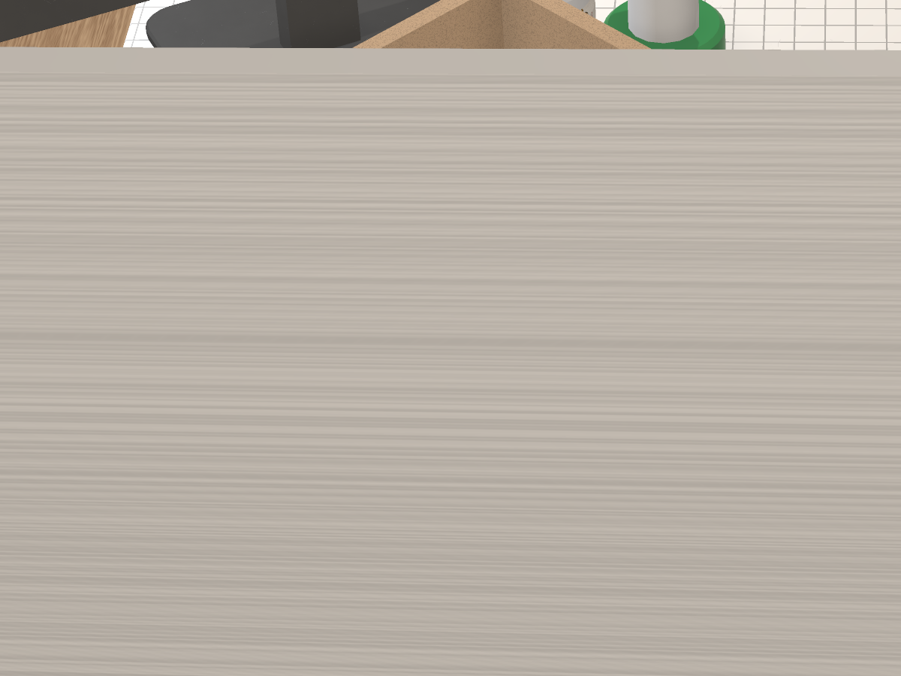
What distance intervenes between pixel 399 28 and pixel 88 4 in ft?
1.212

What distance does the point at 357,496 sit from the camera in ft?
5.355

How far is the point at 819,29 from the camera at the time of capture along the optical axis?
8.030ft

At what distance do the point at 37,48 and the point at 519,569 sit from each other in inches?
14.40

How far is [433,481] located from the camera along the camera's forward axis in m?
1.621

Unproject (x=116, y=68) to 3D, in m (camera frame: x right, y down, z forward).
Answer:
(-0.151, -0.121, 1.486)

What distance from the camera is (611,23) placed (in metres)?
2.407

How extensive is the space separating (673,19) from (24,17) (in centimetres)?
46.5

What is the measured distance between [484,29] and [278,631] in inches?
22.26

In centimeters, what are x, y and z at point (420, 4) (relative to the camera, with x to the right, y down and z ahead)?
(-2.2, -25.1, 248.7)

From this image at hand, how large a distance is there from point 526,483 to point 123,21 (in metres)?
2.190

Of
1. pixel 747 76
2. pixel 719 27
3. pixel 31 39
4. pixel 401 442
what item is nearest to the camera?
pixel 747 76

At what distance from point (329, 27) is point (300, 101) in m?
0.960

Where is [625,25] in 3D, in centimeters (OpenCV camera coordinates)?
(12.7, -22.7, 240.4)

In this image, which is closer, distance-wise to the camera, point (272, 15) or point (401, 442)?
point (401, 442)

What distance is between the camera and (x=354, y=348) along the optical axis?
5.159 ft

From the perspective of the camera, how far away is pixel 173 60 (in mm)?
1489

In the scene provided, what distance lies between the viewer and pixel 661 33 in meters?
2.378

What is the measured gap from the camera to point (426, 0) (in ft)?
8.174

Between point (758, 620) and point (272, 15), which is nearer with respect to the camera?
point (758, 620)

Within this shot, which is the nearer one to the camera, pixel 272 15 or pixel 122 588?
pixel 122 588

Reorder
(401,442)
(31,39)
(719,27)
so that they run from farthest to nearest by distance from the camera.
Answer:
1. (31,39)
2. (719,27)
3. (401,442)

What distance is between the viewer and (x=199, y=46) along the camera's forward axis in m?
2.461
